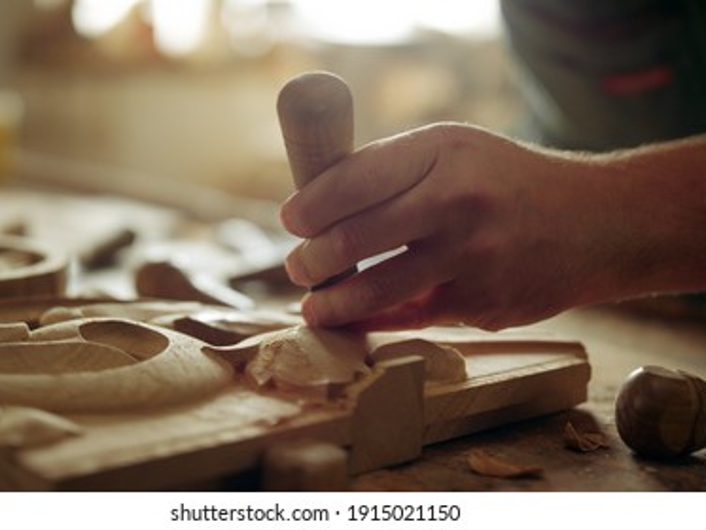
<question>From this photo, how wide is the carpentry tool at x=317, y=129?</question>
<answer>about 1.2in</answer>
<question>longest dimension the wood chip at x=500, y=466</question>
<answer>about 1.2in</answer>
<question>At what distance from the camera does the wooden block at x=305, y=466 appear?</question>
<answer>about 22.2in</answer>
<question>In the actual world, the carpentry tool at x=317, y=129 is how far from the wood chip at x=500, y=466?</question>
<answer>about 6.4in</answer>
